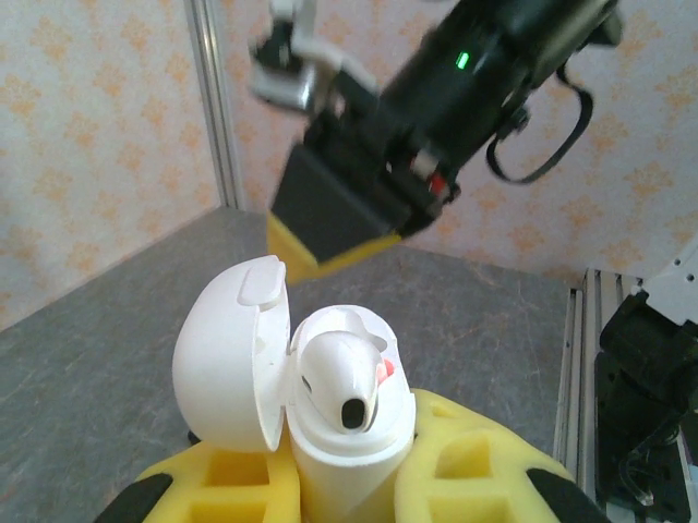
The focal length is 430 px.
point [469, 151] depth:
20 cm
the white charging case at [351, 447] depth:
6 cm
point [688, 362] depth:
34 cm
